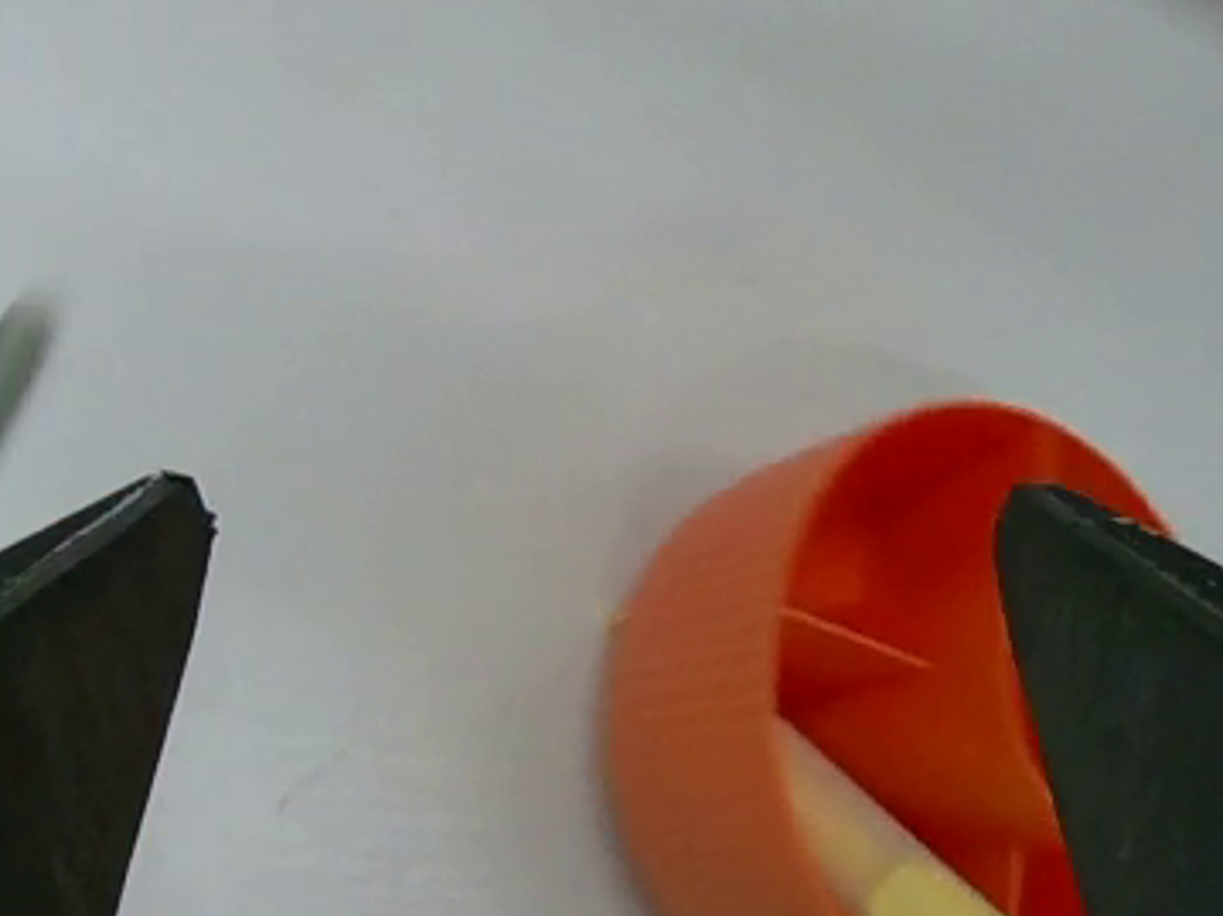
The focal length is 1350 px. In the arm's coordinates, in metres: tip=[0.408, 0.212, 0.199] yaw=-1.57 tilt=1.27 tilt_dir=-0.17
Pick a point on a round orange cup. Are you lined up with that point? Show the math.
Round orange cup: pixel (887, 583)
Going straight down, the gripper lands at: (185, 683)
Offset right in the picture ≈ 0.172 m
Offset up in the picture ≈ 0.031 m
Picture right, in the arm's axes = (cos(yaw), sin(yaw)) = (cos(-1.57), sin(-1.57)) = (0.001, -1.000)
Picture up, in the arm's axes = (-sin(yaw), cos(yaw)) = (1.000, 0.001)
Move = offset right · picture right + offset up · picture up = 0.172 · (0.001, -1.000) + 0.031 · (1.000, 0.001) = (0.031, -0.172) m
Target = tip + move = (0.408, 0.212) + (0.031, -0.172) = (0.439, 0.040) m
Length of the move = √(0.031² + (-0.172)²) = 0.175 m
Lined up (within 0.02 m)? 0.175 ≥ 0.02, so no
